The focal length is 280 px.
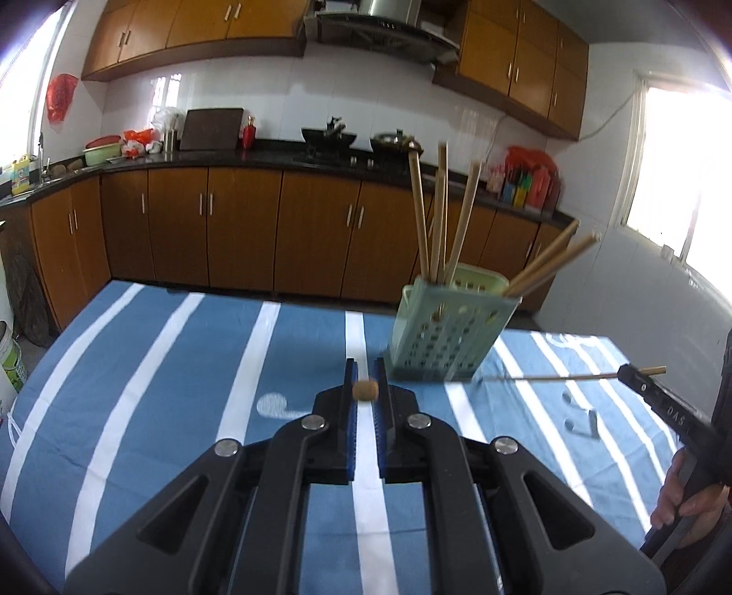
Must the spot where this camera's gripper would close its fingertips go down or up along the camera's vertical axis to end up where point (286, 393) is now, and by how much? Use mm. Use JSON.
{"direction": "down", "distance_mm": 73}

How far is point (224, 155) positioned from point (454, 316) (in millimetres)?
1524

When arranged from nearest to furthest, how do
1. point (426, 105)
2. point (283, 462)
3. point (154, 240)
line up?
point (283, 462)
point (154, 240)
point (426, 105)

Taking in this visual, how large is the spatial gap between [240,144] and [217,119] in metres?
0.259

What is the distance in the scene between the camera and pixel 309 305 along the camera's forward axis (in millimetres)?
1584

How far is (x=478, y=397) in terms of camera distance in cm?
34.9

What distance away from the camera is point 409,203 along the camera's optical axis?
138.5 centimetres

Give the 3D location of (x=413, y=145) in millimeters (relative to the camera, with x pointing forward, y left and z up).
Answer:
(1413, -272, 872)

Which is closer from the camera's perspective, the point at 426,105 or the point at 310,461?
the point at 310,461

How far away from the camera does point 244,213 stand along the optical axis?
1273 millimetres

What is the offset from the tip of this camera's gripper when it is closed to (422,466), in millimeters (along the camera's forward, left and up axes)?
(-66, -16, -10)

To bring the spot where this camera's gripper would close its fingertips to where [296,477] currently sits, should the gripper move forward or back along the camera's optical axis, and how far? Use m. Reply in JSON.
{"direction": "back", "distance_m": 0.076}

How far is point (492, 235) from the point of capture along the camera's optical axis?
5.049 ft

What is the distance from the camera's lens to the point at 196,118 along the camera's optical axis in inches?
52.14

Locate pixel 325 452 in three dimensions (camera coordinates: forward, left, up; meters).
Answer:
(0.068, 0.011, -0.042)

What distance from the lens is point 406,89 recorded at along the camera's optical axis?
1509 mm

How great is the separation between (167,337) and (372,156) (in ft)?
5.199

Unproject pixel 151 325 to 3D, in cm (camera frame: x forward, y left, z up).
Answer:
(32.2, 31.2, -3.9)

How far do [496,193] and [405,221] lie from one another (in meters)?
0.985

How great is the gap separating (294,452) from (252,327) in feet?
1.136

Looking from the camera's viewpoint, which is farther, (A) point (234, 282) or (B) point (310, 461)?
(A) point (234, 282)

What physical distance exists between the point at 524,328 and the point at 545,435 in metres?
1.806

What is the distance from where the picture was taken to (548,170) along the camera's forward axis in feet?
5.246

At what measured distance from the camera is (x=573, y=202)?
1595mm

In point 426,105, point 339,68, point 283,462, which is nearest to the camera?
point 283,462

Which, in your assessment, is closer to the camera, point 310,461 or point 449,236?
point 310,461

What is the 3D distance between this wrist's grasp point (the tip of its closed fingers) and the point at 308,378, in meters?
0.216
